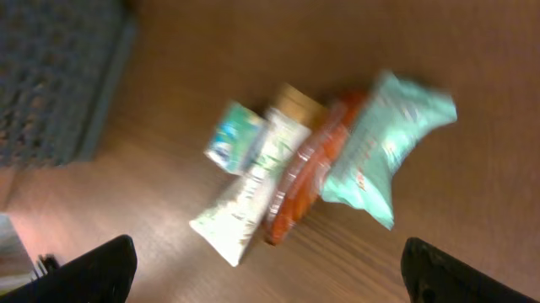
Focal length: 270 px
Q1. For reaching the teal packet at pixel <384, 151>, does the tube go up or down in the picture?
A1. up

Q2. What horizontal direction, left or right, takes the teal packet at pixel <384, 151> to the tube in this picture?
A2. left

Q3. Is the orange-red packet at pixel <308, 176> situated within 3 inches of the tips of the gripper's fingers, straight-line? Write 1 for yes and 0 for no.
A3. 0

